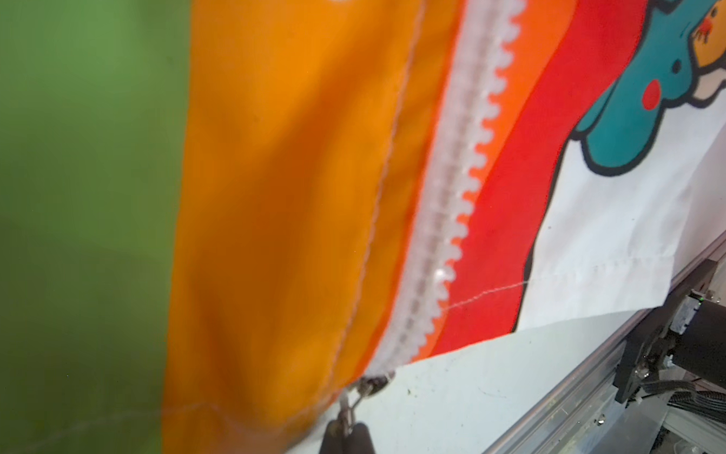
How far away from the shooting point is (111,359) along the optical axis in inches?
2.26

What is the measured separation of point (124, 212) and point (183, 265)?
0.041 ft

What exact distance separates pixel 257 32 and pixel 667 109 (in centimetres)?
14.9

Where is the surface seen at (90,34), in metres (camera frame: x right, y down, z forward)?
(-0.032, -0.021, 0.041)

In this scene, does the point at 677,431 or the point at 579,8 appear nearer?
the point at 579,8

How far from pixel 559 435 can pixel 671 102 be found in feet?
0.703

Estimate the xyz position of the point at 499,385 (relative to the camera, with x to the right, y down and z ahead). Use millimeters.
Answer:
(60, 66, 164)

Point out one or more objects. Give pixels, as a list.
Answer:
- white plastic zipper (449,188)

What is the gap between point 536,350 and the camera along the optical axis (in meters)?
0.177

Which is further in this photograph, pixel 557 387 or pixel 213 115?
pixel 557 387

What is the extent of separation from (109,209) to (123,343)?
0.075ft

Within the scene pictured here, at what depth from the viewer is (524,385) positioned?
18.5cm

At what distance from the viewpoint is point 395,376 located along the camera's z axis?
0.370 feet

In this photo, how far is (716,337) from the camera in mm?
320

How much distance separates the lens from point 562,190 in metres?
0.115

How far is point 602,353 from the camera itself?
0.259 metres

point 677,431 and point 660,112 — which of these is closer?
point 660,112

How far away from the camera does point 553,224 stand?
0.122 meters
